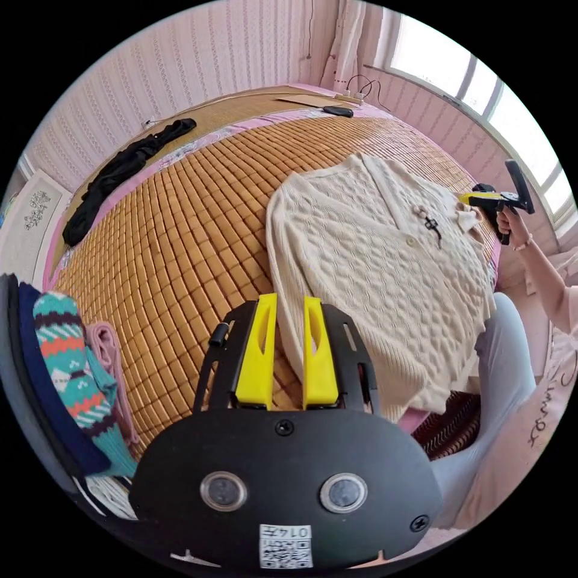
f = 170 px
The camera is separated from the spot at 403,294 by 0.253 m.
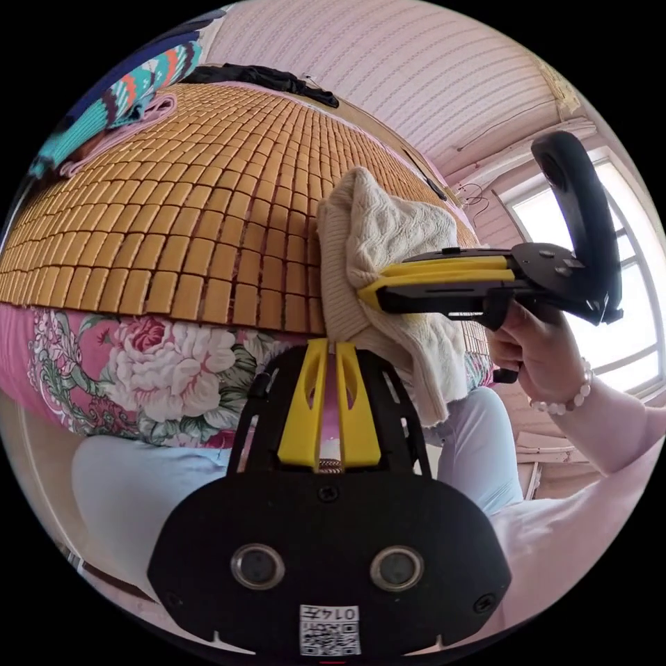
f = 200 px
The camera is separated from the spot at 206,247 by 0.151 m.
